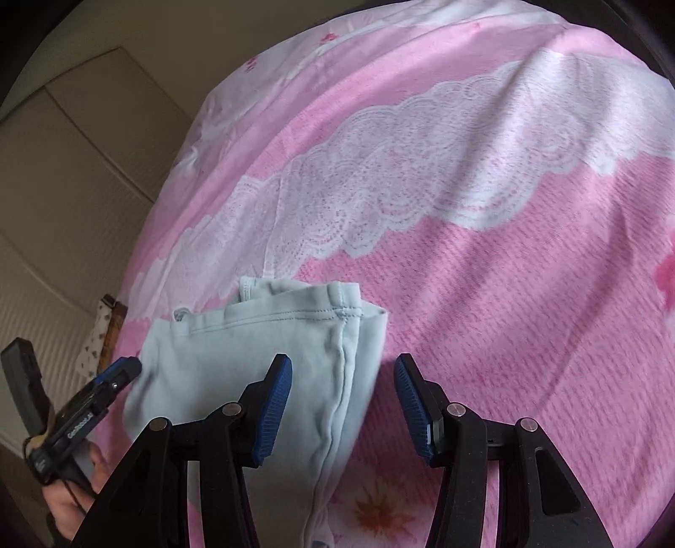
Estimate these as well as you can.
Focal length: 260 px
Measure how far point [317, 292] and point [550, 208] are from each other. Use m. Roughly is fine. Digits only. 0.12
Measure how far point [351, 215] and point [268, 236] are from each other. Use m. Roughly is fine. Digits only. 0.08
Measure how far point [302, 382] and point [254, 175] are from each other. Use m. Roughly is fine. Digits only. 0.21
Depth to point [351, 215], please. Use m. Roughly is fine. Digits only. 0.15
For this image, determine the depth of point [254, 175]. Use m. Roughly is fine. Digits only. 0.24
Point [302, 382] or point [550, 208], which one's closer? point [550, 208]
What's the camera's distance to point [317, 292] in m? Roughly is fine. Digits only. 0.14
